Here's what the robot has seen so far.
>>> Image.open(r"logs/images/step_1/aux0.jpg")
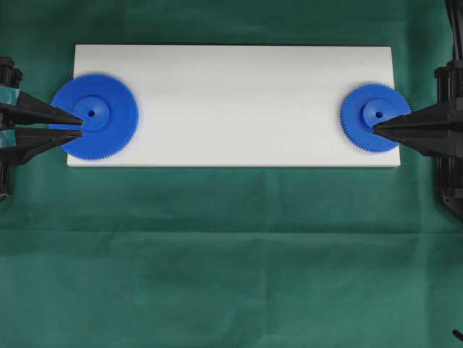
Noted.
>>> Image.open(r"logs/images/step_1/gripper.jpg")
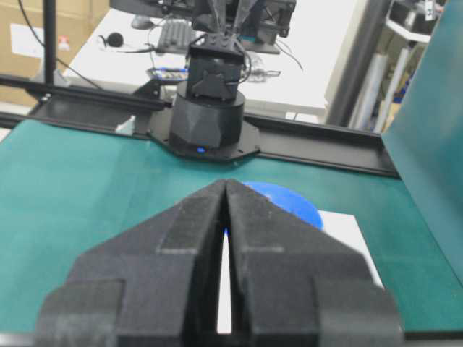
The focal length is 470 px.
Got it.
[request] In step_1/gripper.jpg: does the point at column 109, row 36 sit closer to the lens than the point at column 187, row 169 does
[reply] no
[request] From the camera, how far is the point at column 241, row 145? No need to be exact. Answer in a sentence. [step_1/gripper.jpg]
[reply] Its depth is about 75 cm.
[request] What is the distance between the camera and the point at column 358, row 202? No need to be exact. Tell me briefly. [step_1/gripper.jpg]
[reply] 70 cm or so.
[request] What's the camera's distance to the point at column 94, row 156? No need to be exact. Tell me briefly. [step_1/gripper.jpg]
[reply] Approximately 69 cm.
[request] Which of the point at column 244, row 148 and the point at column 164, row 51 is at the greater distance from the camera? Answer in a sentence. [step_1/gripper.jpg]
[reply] The more distant is the point at column 164, row 51.
